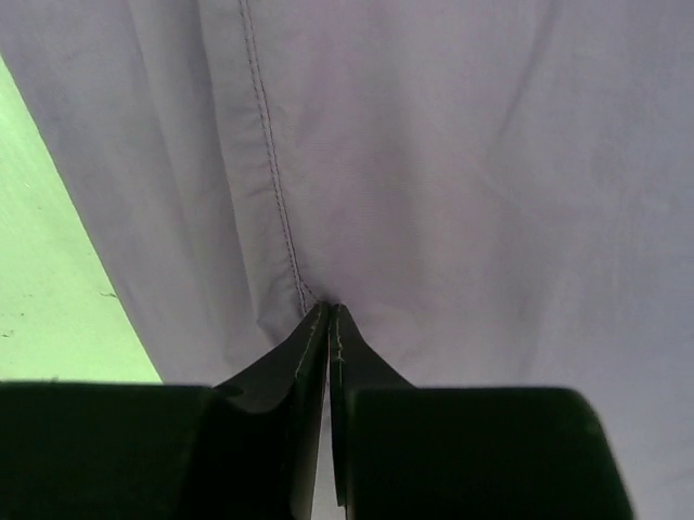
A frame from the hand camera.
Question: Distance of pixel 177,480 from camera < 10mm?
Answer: no

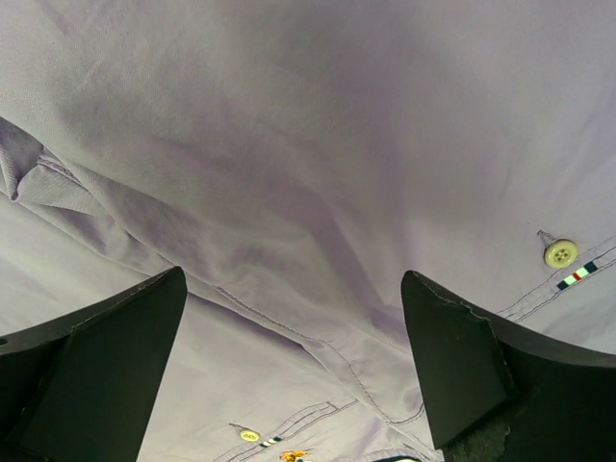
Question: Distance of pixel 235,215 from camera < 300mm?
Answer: yes

